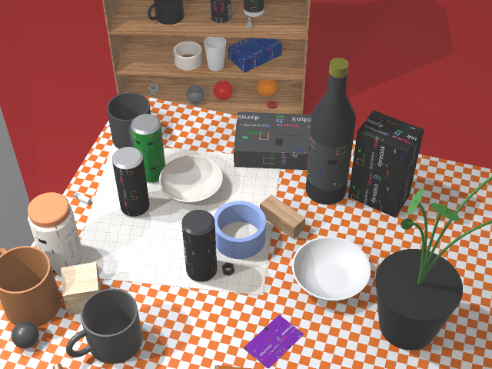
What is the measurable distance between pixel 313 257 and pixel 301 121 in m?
0.307

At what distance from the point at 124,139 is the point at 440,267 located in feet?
2.140

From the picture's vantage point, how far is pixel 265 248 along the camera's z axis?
4.631 feet

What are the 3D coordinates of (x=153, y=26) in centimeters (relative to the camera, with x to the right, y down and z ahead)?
(-29.0, -49.4, 251.7)

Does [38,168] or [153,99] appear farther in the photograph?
[38,168]

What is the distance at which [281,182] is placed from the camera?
1518 millimetres

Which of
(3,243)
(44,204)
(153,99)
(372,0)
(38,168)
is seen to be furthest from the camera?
(372,0)

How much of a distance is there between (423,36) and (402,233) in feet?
5.744

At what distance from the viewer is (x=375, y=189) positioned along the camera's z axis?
1.437 metres

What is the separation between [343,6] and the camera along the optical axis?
314.6 cm

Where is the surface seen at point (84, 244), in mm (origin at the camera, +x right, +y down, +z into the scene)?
(-285, 106, 1419)

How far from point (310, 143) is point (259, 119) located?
7.53 inches

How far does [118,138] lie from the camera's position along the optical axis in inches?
61.15

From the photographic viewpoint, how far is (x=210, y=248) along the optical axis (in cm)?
130.4

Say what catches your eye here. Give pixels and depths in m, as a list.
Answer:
- block [79,285]: 1.292 m
- can [131,181]: 1.386 m

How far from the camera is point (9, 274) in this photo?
1.318 m

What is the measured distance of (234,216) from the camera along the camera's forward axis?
143.9 centimetres

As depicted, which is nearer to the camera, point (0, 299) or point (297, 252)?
point (0, 299)
